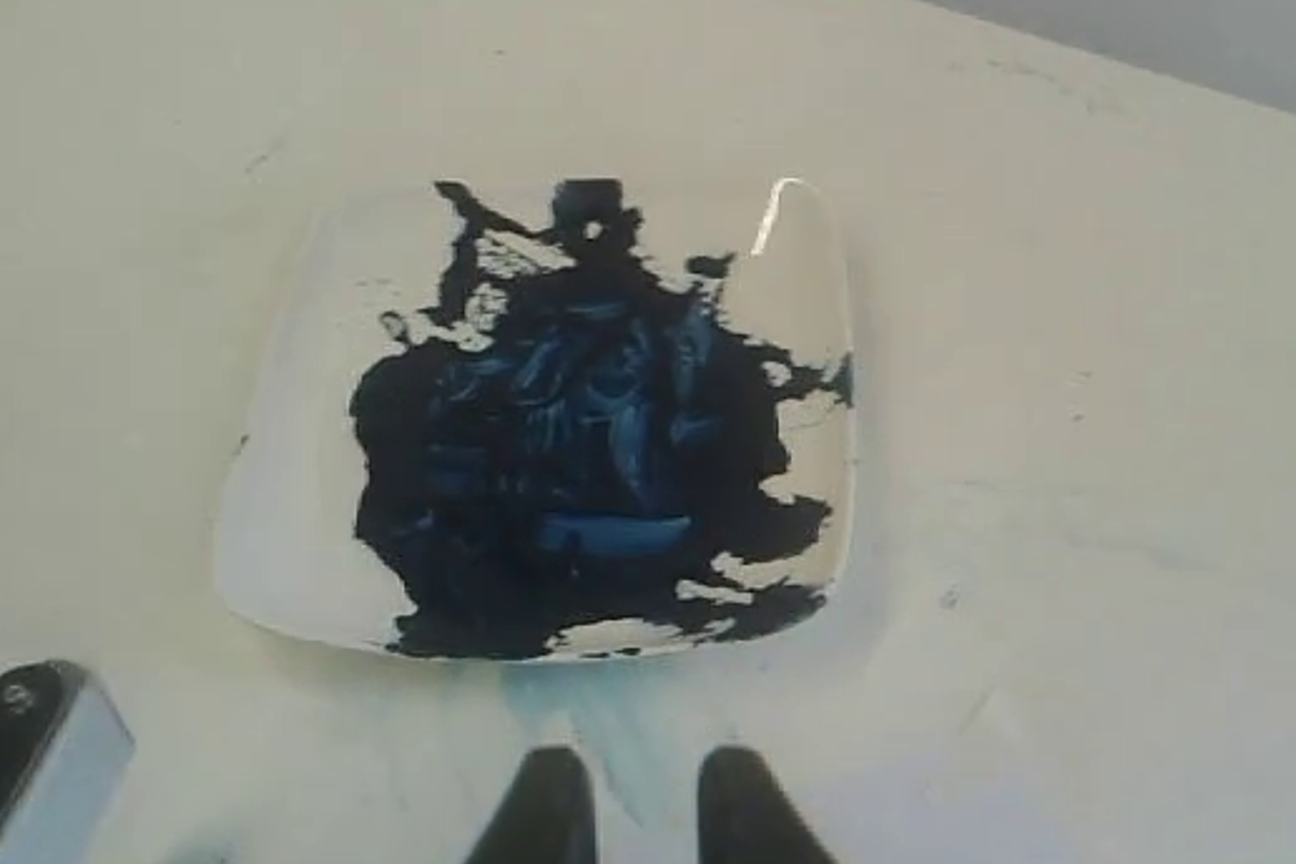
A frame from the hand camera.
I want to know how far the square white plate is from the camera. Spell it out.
fifty centimetres
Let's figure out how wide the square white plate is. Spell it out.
twenty-four centimetres
